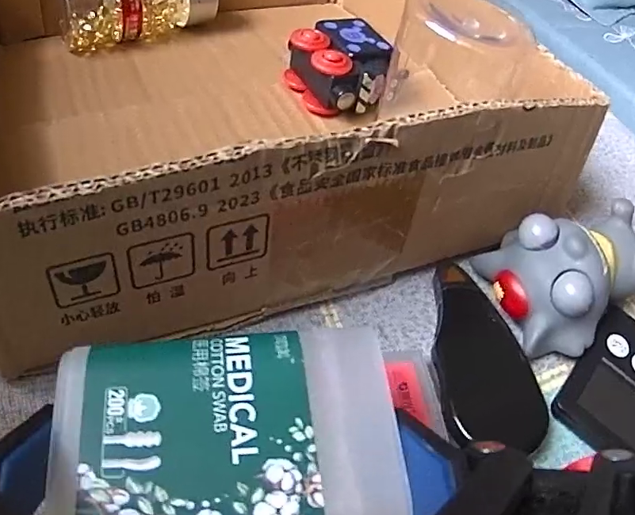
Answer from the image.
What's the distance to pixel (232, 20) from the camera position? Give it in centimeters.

36.2

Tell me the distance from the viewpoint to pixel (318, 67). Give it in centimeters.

26.3

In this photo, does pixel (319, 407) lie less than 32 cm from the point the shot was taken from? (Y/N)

Y

